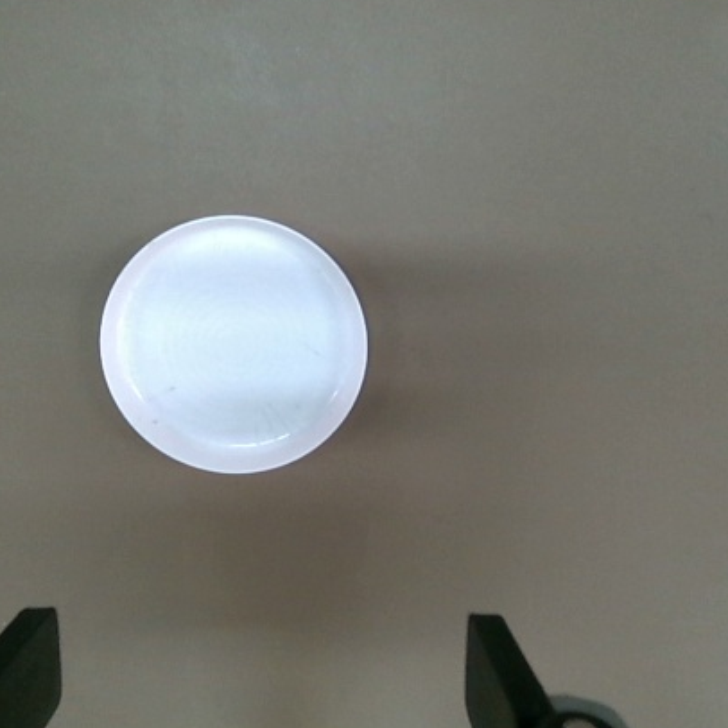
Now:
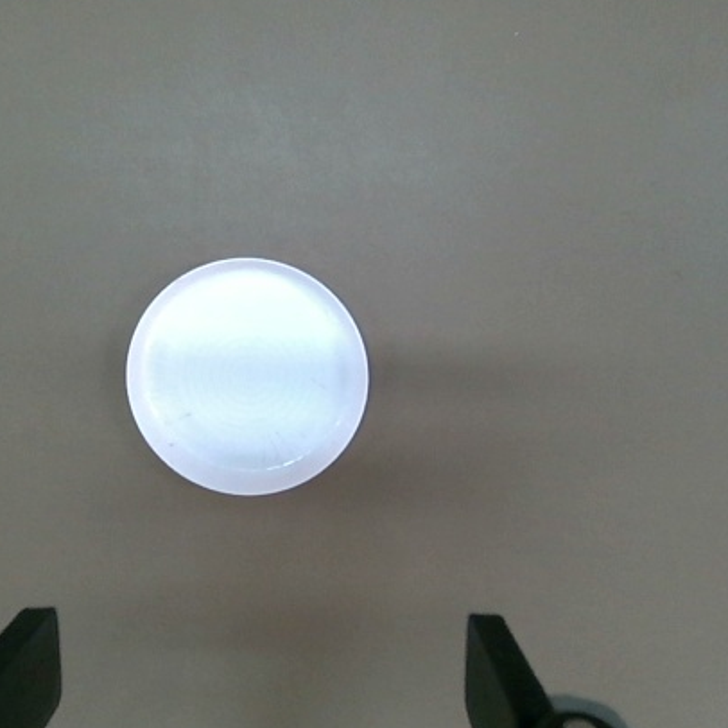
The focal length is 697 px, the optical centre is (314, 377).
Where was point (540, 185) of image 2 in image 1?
[556, 119]
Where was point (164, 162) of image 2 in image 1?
[127, 106]
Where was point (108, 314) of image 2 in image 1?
[76, 282]
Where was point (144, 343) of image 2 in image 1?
[118, 313]
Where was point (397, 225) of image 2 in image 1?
[395, 170]
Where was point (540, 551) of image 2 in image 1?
[553, 517]
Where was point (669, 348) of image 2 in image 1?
[695, 298]
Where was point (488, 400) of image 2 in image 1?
[498, 361]
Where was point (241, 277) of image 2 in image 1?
[222, 235]
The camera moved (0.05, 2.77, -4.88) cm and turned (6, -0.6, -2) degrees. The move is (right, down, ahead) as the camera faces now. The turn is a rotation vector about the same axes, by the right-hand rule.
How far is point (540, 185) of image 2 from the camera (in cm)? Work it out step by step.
In image 1: (556, 119)
Lens distortion: small
With the camera's turn undone = (556, 119) rotated by (-6, 0.6, 2) degrees = (564, 207)
Shift in x = 564 - 540 = 24 px
Pixels from centre = 564 - 314 = 250 px
Depth = (focal length * move right - pixels from centre * move ahead) / shift = (697 * 0.05 - 250 * (-4.88)) / 24 = (34.85 - (-1220)) / 24 = 1254.85 / 24 = 52.3 cm
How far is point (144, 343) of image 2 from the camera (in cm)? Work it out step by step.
In image 1: (118, 313)
Lens distortion: small
With the camera's turn undone = (118, 313) rotated by (-6, 0.6, 2) degrees = (128, 380)
Shift in y = 380 - 343 = 37 px
Pixels from centre = 380 - 377 = 3 px
Depth = (focal length * move down - pixels from centre * move ahead) / shift = (697 * 2.77 - 3 * (-4.88)) / 37 = (1930.69 - (-14.64)) / 37 = 1945.33 / 37 = 52.6 cm
